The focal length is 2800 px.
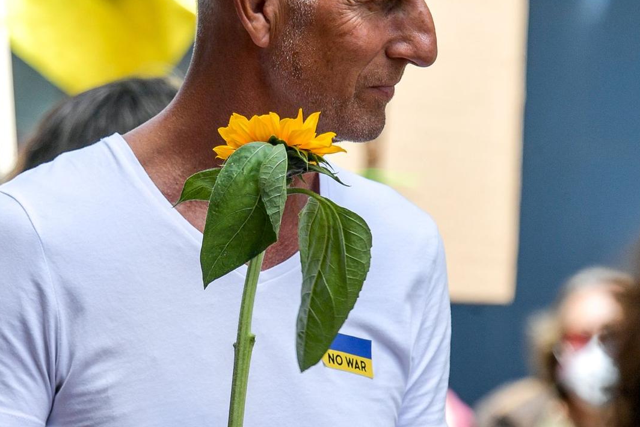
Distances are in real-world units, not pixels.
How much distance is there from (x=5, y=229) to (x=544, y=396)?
6.62 metres

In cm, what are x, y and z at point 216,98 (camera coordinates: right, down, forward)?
(-14, -15, 367)

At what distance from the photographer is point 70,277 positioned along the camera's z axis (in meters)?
3.38

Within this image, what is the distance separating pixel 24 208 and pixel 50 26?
6453 millimetres

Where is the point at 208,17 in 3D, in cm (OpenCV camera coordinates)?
(-15, -26, 376)

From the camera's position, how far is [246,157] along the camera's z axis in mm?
2522

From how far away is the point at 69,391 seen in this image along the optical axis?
3.35 meters

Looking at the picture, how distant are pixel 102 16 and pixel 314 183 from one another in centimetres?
604

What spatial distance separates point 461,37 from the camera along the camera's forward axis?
28.3ft

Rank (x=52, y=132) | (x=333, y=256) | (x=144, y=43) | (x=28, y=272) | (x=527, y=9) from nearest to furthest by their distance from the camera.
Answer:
(x=333, y=256) < (x=28, y=272) < (x=52, y=132) < (x=144, y=43) < (x=527, y=9)

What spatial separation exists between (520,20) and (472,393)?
18.0 feet

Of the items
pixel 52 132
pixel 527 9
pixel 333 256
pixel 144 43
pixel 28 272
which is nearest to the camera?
pixel 333 256

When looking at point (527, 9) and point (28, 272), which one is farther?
point (527, 9)

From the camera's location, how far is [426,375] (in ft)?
12.6

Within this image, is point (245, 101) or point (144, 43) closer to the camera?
point (245, 101)

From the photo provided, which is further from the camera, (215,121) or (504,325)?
(504,325)

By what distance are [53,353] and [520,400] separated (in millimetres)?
6818

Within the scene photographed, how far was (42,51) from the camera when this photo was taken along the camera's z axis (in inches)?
387

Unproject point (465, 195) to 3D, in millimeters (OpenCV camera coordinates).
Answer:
(437, -55, 8461)

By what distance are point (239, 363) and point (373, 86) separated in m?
1.06

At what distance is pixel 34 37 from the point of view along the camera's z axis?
9.82 metres

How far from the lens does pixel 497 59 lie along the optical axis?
866cm

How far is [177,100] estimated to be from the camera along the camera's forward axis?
148 inches
